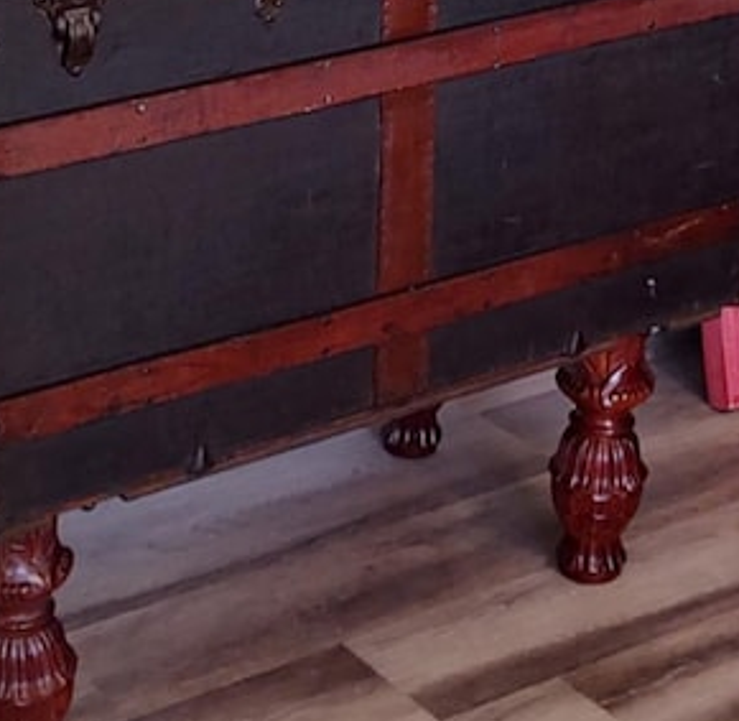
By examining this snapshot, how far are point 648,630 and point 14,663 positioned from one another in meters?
0.76

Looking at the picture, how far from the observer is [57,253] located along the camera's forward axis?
6.35ft

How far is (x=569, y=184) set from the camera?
7.44 ft

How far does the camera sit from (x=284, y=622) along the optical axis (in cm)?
252

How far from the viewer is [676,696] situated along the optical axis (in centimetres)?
241

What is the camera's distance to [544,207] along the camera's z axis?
7.42ft

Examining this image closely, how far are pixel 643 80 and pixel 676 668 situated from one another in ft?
2.12

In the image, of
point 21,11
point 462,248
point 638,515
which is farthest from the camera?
point 638,515

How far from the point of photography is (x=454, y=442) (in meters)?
2.92

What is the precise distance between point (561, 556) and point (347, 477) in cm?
33

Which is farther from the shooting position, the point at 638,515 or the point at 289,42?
the point at 638,515

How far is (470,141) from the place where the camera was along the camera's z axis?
7.12 feet

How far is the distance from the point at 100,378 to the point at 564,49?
57 centimetres

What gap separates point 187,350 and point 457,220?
32 cm

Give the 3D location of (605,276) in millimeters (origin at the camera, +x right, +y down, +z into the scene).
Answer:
(245, -88, 2349)

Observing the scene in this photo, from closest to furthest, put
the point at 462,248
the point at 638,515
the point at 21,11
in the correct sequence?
the point at 21,11 → the point at 462,248 → the point at 638,515

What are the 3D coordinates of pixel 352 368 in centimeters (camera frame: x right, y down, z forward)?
(-2, 1, 220)

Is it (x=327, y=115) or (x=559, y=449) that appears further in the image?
(x=559, y=449)

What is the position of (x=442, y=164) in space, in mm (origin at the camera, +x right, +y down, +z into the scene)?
(70, -189, 2162)

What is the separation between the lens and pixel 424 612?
2.55m

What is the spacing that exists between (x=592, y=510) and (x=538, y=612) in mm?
130

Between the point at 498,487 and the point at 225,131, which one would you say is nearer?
the point at 225,131

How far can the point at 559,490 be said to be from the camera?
2.58 m
